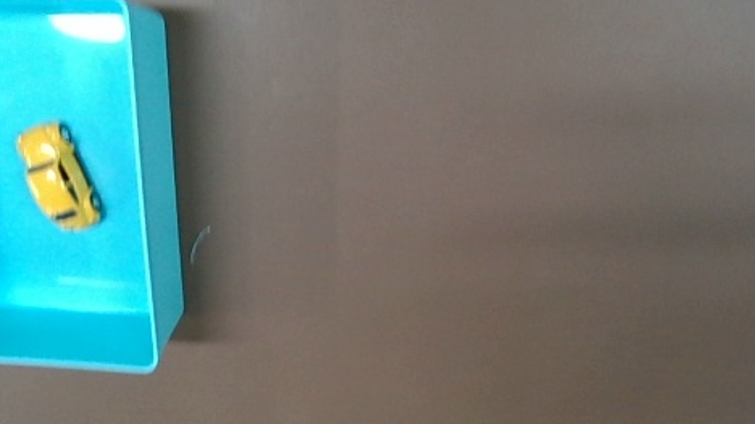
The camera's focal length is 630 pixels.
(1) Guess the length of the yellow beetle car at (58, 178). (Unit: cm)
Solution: Roughly 10.3 cm.
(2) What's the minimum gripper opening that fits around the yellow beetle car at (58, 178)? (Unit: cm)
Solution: It's about 4.9 cm across.
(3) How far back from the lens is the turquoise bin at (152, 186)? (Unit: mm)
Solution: The turquoise bin at (152, 186) sits about 543 mm away.
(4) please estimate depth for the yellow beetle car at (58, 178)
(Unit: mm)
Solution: Roughly 584 mm.
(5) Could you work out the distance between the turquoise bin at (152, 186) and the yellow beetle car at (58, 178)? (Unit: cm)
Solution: Somewhere around 11.1 cm.
